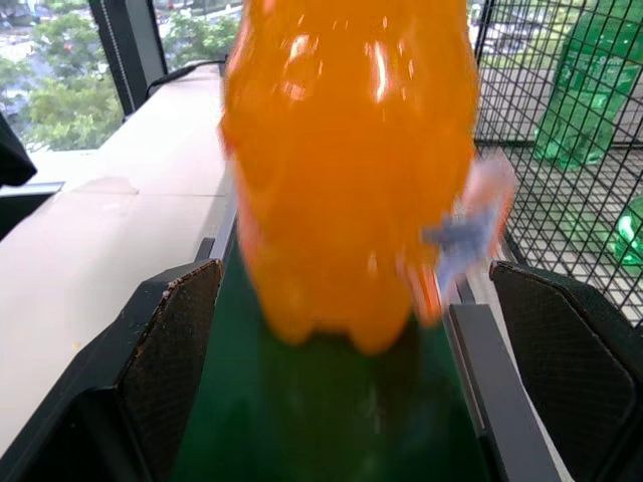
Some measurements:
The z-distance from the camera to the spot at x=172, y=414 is 7cm.
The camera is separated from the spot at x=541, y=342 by 8cm.
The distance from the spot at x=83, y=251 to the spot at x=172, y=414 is 25cm.
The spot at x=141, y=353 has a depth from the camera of 6cm.
